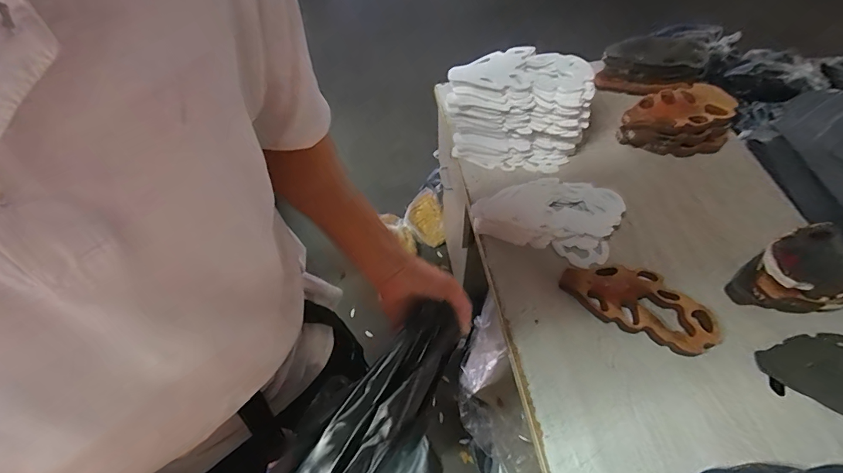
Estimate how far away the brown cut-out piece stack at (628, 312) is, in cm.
64.1
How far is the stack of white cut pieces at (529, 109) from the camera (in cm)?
76.2
